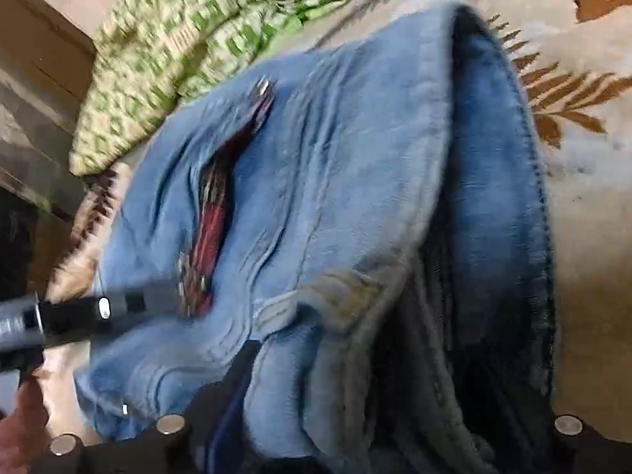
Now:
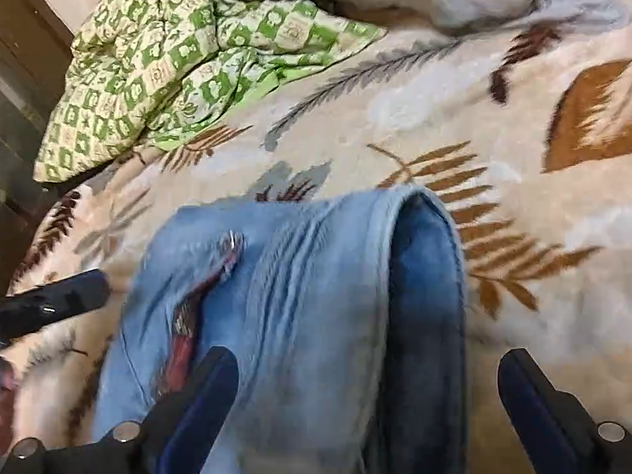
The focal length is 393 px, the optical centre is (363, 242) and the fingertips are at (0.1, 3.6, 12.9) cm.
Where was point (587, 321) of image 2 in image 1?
out of view
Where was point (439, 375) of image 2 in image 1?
[511, 201]
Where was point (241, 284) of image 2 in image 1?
[272, 127]
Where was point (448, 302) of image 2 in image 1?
[509, 122]
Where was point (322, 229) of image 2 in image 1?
[364, 52]
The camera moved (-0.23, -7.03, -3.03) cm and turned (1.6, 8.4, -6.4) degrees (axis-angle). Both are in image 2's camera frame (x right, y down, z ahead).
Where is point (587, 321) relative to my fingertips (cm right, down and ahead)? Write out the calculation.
In image 1: out of view, so can't triangulate
Depth by eye ≈ 16.7 cm
Right of the camera ≈ 10.9 cm
Down from the camera ≈ 3.9 cm
Offset = (right, down, depth) - fingertips = (10.9, 3.9, 16.7) - (0.1, 3.6, 12.9) = (10.8, 0.3, 3.8) cm
Between the fingers? no
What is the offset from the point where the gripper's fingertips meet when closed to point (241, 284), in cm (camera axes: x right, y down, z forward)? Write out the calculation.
In image 1: (272, 127)
Lens distortion: small
Corrected for the turn = (272, 127) rotated by (-1.6, -8.4, 6.4) degrees = (223, 121)
Disparity in y = 121 - 284 = -163 px
Pixels from centre = 121 - 242 = -121 px
Depth = (focal length · move down - pixels from centre · move ahead) / disparity = (393 · (-7.03) - (-121) · (-3.03)) / (-163) = (-2762.79 - 366.63) / (-163) = -3129.42 / (-163) = 19.2 cm
Right of the camera ≈ -6.2 cm
Down from the camera ≈ 2.1 cm
Offset = (right, down, depth) - fingertips = (-6.2, 2.1, 19.2) - (0.1, 3.6, 12.9) = (-6.3, -1.5, 6.3) cm
Between the fingers? no
